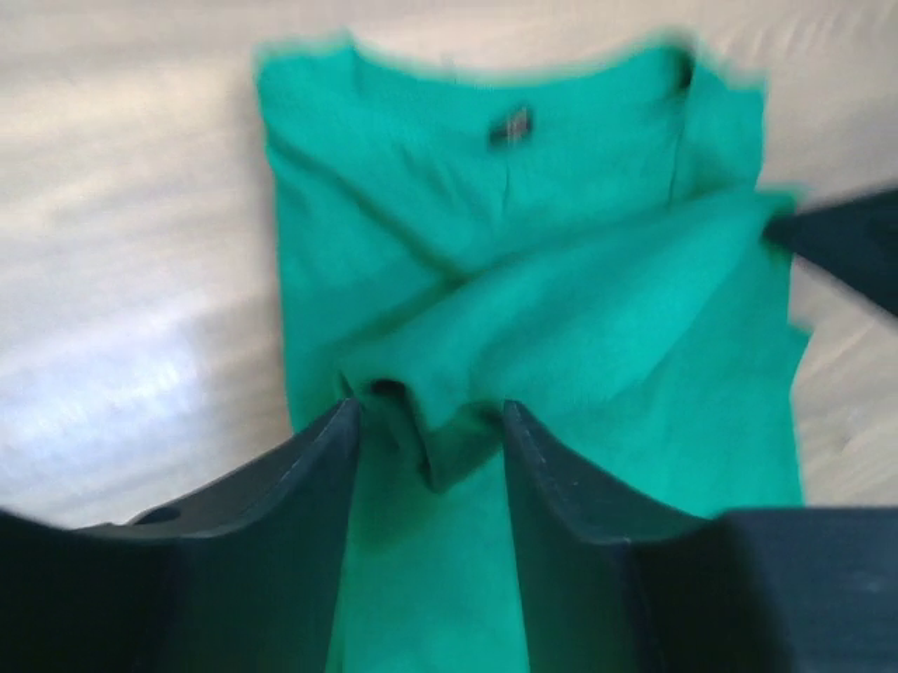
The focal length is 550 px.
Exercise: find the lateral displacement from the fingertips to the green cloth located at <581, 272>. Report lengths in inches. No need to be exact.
Maybe 2 in right.
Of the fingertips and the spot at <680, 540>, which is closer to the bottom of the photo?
The spot at <680, 540> is nearer the bottom of the photo than the fingertips.
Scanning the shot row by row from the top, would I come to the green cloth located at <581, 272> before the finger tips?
Yes.
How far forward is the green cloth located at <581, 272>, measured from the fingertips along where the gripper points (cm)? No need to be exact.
5 cm in the pointing direction.
